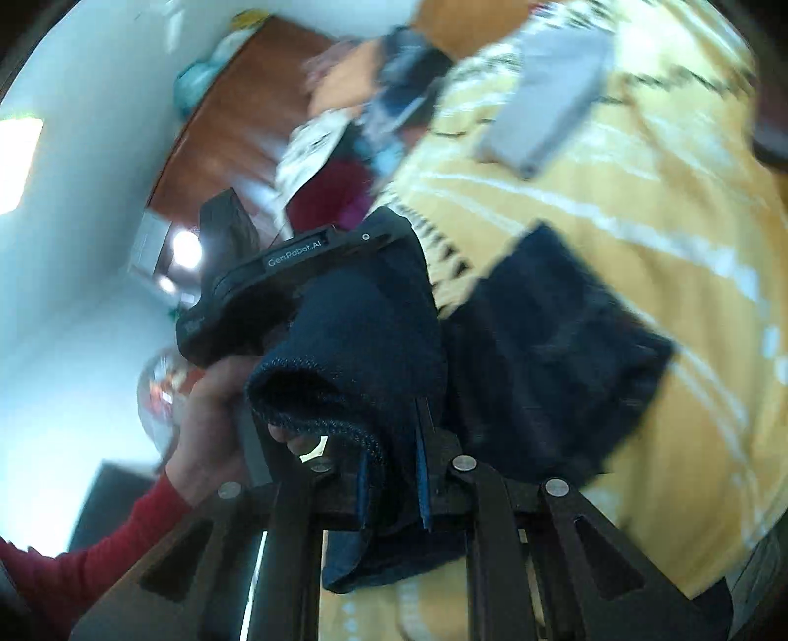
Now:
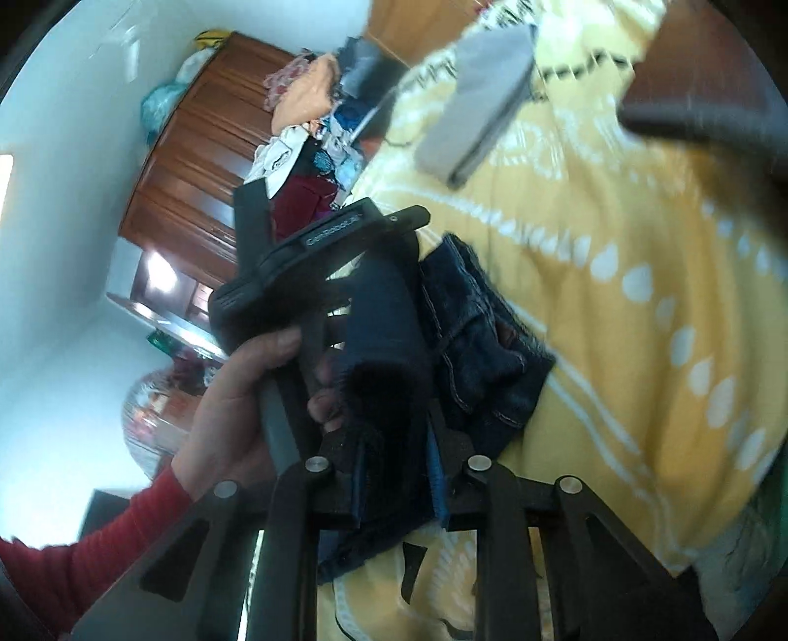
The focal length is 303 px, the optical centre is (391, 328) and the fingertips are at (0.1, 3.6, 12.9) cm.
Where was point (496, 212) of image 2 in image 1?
[584, 206]
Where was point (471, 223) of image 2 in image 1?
[557, 214]
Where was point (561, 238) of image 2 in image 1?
[672, 238]
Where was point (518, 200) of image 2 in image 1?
[611, 197]
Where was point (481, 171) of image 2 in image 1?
[560, 165]
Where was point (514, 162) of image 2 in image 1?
[600, 160]
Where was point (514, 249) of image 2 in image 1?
[615, 243]
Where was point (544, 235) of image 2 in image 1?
[651, 233]
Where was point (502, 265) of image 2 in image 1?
[603, 257]
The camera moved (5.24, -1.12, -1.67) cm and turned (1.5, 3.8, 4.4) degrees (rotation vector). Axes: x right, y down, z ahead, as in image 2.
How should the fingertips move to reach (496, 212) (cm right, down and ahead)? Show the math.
Same point in image 1: (584, 206)
Lens distortion: too large to triangulate
Depth ~ 21.8 cm
Right of the camera ~ 8.3 cm
Down from the camera ~ -9.1 cm
Offset = (right, down, depth) - fingertips = (8.3, -9.1, 21.8) - (0.1, 3.6, 12.9) = (8.2, -12.7, 8.9) cm
Between the fingers? no
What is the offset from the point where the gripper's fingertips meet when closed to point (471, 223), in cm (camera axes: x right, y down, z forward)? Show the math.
Same point in image 1: (557, 214)
Lens distortion: too large to triangulate
Depth ~ 24.9 cm
Right of the camera ~ 7.0 cm
Down from the camera ~ -9.2 cm
Offset = (right, down, depth) - fingertips = (7.0, -9.2, 24.9) - (0.1, 3.6, 12.9) = (6.9, -12.8, 12.0) cm
Between the fingers? no
